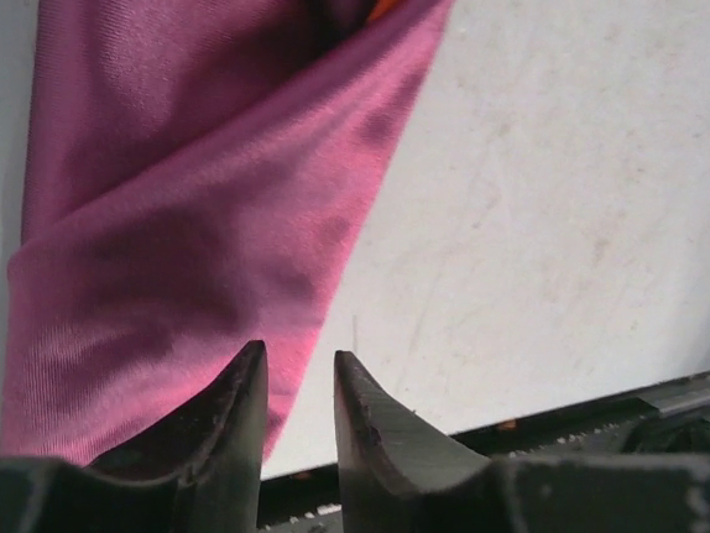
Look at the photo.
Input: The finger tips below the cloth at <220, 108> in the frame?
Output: Yes.
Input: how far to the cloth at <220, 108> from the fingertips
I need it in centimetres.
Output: The gap between the jaw tips and the cloth at <220, 108> is about 7.0 centimetres.
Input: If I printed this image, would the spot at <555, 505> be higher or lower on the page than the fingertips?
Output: The spot at <555, 505> is lower in the image.
